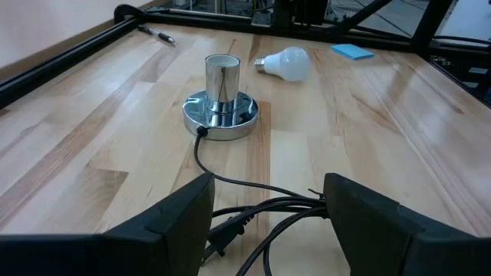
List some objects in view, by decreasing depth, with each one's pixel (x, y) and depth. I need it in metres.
1. black pen: [141, 27]; 0.588 m
2. blue sticky note: [354, 52]; 0.588 m
3. white light bulb: [293, 64]; 0.411 m
4. silver lamp base: [238, 123]; 0.296 m

